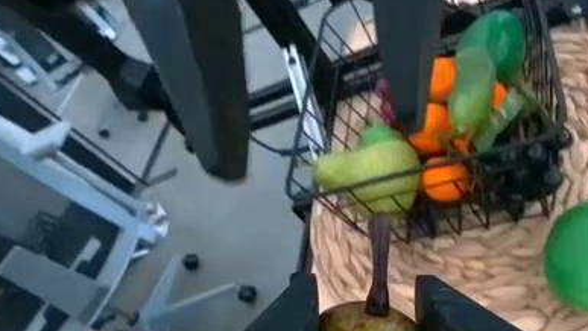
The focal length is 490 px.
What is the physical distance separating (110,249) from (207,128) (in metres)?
1.399

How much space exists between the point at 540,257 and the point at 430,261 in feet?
0.309

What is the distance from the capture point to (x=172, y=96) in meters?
0.097

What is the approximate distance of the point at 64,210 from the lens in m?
1.354

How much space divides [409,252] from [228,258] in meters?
1.554

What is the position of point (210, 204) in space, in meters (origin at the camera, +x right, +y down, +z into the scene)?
(-0.376, 0.180, 2.258)

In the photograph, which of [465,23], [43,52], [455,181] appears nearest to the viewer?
[455,181]

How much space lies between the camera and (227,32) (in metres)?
0.116

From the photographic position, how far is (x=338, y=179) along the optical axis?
40.9 centimetres

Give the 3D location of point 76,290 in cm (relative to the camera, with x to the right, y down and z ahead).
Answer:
(-56.4, 32.8, 129.0)

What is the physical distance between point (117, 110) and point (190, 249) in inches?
73.92

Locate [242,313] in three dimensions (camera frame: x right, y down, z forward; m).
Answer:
(-0.177, 0.512, 1.673)

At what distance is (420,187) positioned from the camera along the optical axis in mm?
421

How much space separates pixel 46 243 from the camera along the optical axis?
1.315m

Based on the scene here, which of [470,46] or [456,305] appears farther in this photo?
[470,46]

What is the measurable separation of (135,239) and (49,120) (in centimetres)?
115.5

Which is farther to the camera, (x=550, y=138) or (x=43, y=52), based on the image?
(x=43, y=52)

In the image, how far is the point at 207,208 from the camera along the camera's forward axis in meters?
2.249

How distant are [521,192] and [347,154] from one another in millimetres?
144

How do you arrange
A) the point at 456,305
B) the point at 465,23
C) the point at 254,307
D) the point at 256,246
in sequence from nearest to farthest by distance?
1. the point at 456,305
2. the point at 465,23
3. the point at 254,307
4. the point at 256,246

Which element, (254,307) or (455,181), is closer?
(455,181)

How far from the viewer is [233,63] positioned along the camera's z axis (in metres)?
0.112

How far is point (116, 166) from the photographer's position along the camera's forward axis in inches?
104.57
